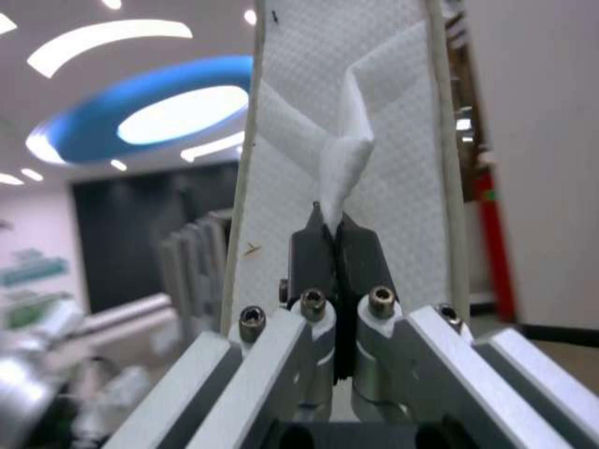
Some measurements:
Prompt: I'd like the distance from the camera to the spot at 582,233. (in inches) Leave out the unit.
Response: 43.2

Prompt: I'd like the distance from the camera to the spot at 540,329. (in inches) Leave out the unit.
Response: 49.1

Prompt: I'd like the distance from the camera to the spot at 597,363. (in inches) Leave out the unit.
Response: 38.5

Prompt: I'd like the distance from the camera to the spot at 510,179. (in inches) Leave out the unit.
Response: 50.4

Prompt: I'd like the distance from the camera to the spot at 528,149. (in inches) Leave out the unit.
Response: 47.4

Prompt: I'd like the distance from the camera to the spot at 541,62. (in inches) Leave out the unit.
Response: 44.3

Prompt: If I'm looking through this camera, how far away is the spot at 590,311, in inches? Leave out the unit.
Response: 43.4

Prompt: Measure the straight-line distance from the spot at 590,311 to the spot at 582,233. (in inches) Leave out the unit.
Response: 8.6

